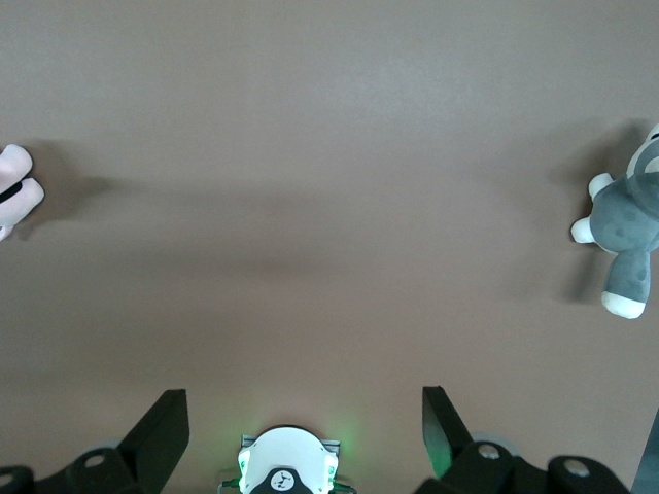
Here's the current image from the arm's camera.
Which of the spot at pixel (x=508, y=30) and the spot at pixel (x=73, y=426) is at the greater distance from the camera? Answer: spot at pixel (x=73, y=426)
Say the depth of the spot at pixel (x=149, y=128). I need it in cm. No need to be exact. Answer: 59
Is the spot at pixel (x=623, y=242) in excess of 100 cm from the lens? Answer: Nope.
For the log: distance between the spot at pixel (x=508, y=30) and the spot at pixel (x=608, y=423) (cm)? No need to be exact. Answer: 71
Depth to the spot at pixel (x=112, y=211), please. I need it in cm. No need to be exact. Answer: 62
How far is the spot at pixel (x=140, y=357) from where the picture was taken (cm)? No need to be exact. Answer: 69
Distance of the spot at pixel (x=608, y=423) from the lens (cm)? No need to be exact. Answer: 73
